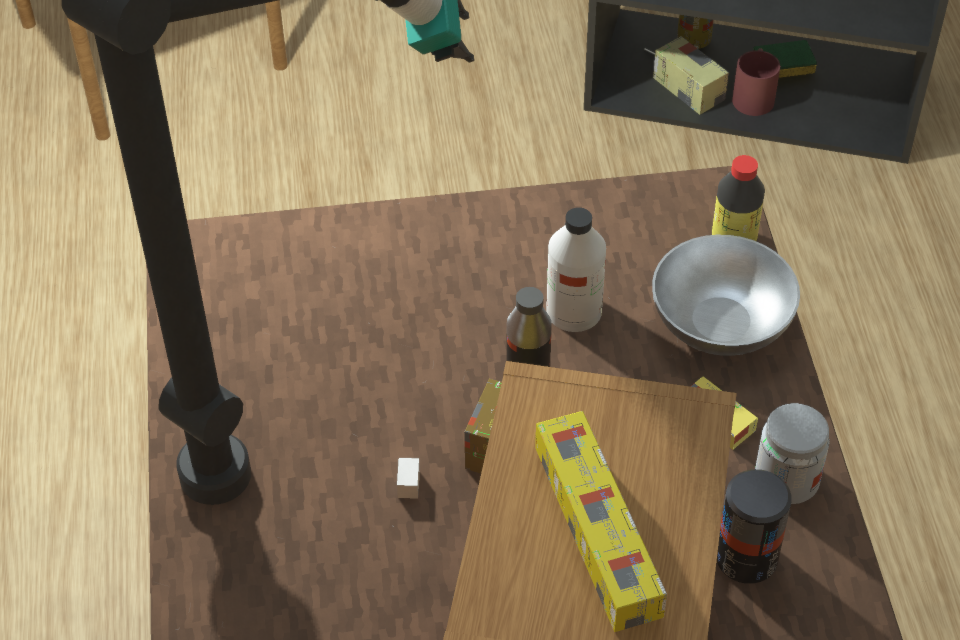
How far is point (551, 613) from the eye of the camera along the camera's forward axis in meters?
1.48

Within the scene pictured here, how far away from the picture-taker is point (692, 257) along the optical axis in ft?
6.93

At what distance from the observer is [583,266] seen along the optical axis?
2.00 metres

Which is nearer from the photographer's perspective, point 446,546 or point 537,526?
point 537,526

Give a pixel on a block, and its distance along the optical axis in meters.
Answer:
(408, 478), 1.923 meters

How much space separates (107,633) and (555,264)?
42.62 inches

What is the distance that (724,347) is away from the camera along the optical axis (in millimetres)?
2000

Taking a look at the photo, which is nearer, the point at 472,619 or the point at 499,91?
the point at 472,619

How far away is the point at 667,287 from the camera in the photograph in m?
2.10

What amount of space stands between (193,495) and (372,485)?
0.20m

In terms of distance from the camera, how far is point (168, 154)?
61.50 inches

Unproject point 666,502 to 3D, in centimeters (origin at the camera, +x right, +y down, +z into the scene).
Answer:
(16.3, 16.0, 155.0)

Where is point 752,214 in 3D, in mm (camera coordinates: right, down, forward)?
(324, -125, 2103)

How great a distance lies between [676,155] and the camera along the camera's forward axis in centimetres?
334.3

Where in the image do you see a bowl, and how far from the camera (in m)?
[725, 294], 2.116 m

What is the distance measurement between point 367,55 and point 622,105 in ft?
1.73

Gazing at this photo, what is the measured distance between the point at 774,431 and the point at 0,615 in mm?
1383

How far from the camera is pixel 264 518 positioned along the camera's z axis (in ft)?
6.30

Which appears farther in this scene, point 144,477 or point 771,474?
point 144,477
